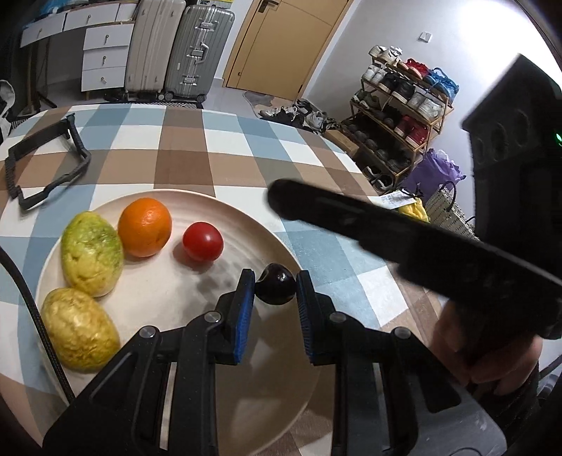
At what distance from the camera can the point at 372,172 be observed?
54.75 inches

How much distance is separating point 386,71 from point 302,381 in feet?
5.459

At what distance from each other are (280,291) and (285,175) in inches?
7.82

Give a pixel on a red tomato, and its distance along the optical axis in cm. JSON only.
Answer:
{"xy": [202, 241], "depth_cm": 14.4}

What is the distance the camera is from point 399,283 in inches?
9.46

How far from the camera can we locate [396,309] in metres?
0.209

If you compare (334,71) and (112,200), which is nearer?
(112,200)

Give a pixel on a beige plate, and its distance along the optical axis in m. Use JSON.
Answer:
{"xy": [175, 298], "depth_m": 0.133}

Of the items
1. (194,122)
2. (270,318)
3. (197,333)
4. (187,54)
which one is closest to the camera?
(197,333)

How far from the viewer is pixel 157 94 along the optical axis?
3.777 feet

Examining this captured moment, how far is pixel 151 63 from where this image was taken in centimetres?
94.7

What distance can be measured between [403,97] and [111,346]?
155.9cm

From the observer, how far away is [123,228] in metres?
0.116

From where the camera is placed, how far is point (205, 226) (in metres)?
0.150

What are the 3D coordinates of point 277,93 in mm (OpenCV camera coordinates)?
(19, -1370, 2055)

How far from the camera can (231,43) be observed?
1416mm

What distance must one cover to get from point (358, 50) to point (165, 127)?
2140 mm

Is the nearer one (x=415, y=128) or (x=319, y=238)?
(x=319, y=238)

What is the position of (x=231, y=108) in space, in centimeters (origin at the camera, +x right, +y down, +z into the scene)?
(-34.0, -85.5, 147.8)

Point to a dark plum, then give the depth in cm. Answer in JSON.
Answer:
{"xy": [277, 293], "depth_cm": 12.1}
